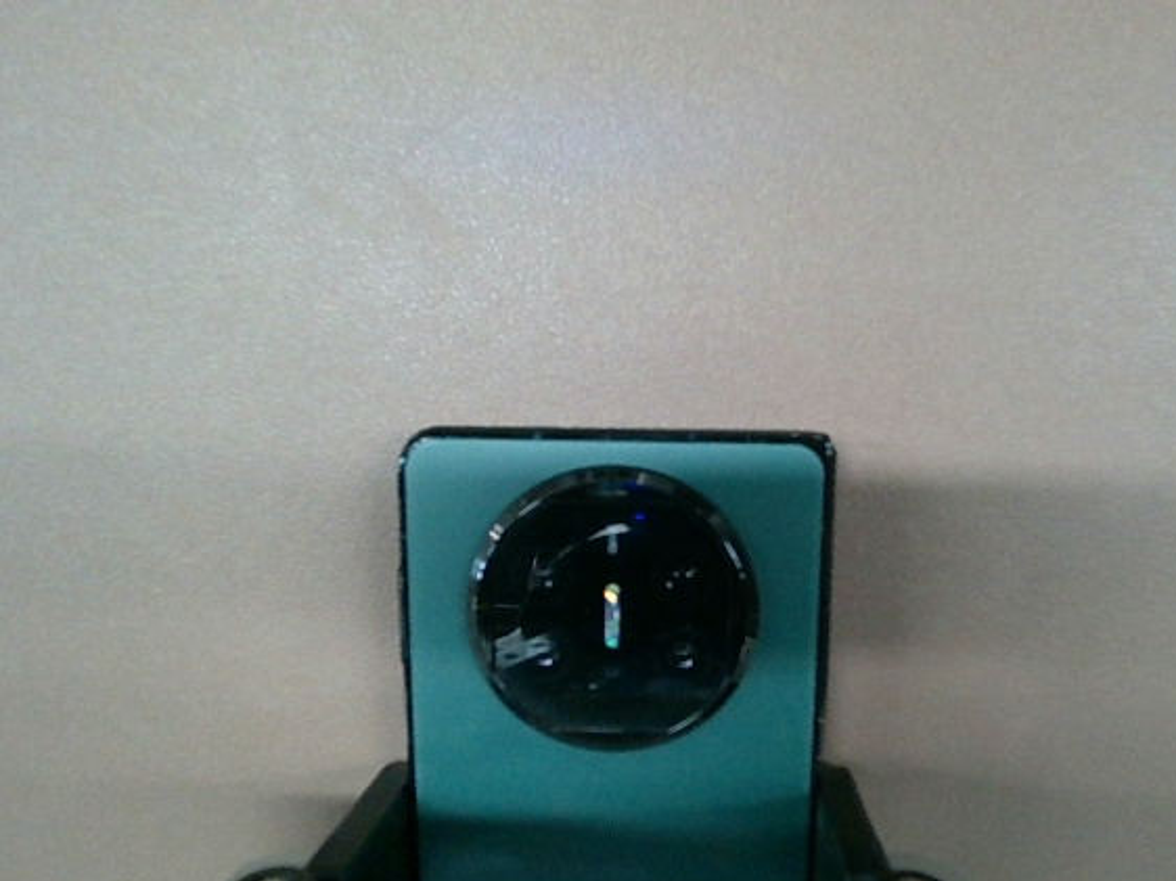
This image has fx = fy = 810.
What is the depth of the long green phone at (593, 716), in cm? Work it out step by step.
Real span ~ 6.9 cm
Endpoints: (411, 716), (819, 716)
Apparent span = 819 - 411 = 408 px
Distance from the camera = focal length * real span / apparent span = 810 * 6.9 / 408 = 13.7 cm
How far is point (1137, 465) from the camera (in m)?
0.14
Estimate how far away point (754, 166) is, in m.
0.14
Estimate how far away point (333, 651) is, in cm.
14.5
